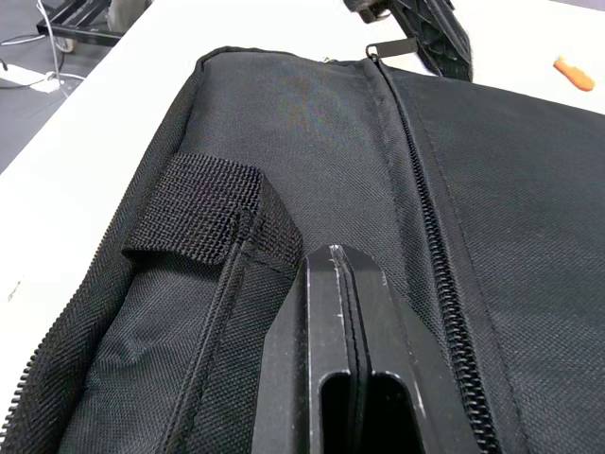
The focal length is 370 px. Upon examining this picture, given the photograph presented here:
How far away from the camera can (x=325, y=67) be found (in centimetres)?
19.5

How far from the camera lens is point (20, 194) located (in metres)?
0.170

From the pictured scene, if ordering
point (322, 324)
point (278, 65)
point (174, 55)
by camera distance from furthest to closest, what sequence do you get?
point (174, 55) → point (278, 65) → point (322, 324)

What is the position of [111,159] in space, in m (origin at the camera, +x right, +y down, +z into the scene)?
(-0.103, -0.036, 0.192)

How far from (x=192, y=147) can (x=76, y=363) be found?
88 millimetres

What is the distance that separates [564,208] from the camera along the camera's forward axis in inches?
5.17

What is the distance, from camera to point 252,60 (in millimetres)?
193

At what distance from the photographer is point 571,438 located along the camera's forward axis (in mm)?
77

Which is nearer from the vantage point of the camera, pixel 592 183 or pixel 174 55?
pixel 592 183

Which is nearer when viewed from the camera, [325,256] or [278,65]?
[325,256]

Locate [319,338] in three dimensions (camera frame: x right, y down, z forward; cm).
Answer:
(0.2, 1.8, 6.2)

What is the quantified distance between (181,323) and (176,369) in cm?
1.2

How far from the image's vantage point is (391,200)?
12.1 centimetres

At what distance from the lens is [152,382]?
0.079m

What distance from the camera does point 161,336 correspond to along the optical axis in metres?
0.088

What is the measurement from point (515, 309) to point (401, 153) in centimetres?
6.5

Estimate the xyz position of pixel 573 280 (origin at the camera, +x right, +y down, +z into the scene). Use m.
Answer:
(0.077, 0.015, 0.106)

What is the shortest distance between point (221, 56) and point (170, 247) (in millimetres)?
140

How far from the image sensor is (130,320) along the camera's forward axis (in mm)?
94

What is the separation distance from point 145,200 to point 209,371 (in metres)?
0.063

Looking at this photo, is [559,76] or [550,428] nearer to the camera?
[550,428]

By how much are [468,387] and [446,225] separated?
0.152ft

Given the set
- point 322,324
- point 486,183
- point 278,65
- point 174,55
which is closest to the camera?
point 322,324
